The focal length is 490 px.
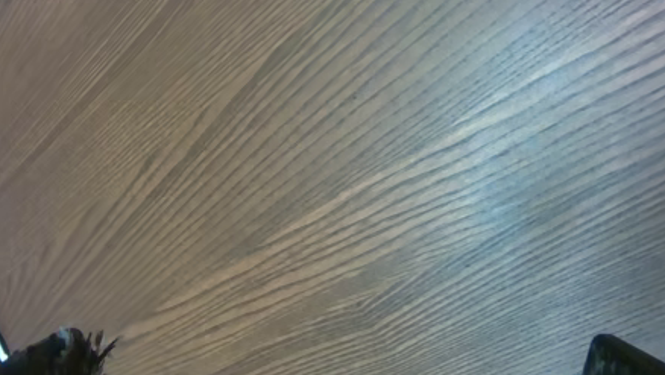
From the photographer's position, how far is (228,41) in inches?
15.33

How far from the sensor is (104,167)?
471 mm

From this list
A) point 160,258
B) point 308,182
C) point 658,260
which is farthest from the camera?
point 160,258

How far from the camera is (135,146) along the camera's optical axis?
17.62 inches

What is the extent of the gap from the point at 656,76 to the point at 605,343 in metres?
0.225

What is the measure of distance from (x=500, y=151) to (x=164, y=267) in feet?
0.999

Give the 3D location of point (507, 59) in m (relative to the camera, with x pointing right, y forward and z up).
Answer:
(0.106, 0.291, 0.077)

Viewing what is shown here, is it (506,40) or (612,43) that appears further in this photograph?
(506,40)

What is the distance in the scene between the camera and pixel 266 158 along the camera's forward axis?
381 millimetres

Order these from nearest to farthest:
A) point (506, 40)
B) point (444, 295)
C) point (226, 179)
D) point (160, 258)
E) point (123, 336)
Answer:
point (506, 40), point (444, 295), point (226, 179), point (160, 258), point (123, 336)

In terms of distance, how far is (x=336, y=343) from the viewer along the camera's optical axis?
14.32 inches

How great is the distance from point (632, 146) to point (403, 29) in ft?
0.507

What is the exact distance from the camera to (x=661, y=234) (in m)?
0.260

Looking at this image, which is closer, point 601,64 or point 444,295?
point 601,64

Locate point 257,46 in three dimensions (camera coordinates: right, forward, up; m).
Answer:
(-0.057, 0.377, 0.108)

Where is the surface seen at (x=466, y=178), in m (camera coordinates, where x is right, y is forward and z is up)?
(0.085, 0.309, 0.006)

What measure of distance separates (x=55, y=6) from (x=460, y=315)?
0.474 m

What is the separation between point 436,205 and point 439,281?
5.0 centimetres

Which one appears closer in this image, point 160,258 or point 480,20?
point 480,20

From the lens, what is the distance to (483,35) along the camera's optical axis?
11.68 inches

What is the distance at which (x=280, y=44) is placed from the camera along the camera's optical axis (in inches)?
14.45

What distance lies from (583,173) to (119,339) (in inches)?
16.93

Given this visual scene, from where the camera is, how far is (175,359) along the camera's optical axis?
17.49 inches
